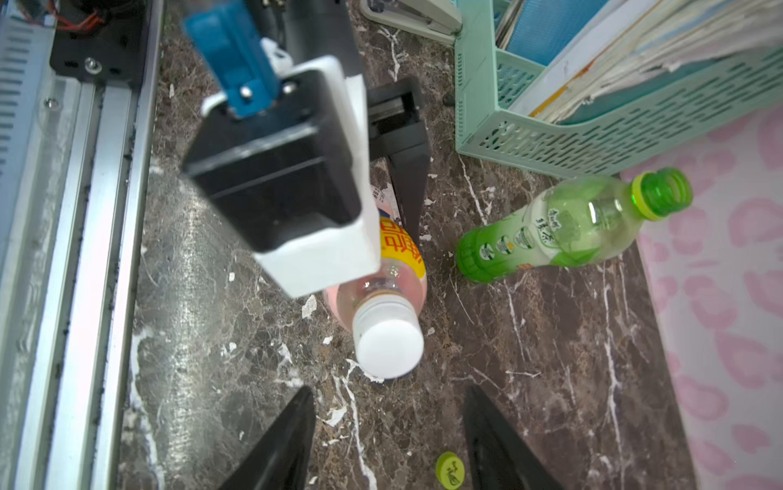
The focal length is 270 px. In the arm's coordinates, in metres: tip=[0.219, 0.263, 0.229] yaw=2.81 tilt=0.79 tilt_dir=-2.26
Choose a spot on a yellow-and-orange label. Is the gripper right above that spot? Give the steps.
Yellow-and-orange label: at (400, 258)
Going straight down, the gripper lands at: (321, 350)
Offset right in the picture ≈ 0.017 m
Offset up in the picture ≈ 0.057 m
Picture right, in the arm's axes = (cos(yaw), sin(yaw)) = (cos(2.81), sin(2.81)) = (-0.946, 0.326)
Picture up, in the arm's axes = (-sin(yaw), cos(yaw)) = (-0.326, -0.946)
Move = offset right × picture right + offset up × picture up = 0.017 × (-0.946, 0.326) + 0.057 × (-0.326, -0.946) = (-0.035, -0.048) m
Goal = tip + move = (0.219, 0.263) + (-0.035, -0.048) = (0.184, 0.215) m
Length of the move = √((-0.035)² + (-0.048)²) = 0.059 m
Lined up (within 0.02 m)? 0.059 ≥ 0.02, so no
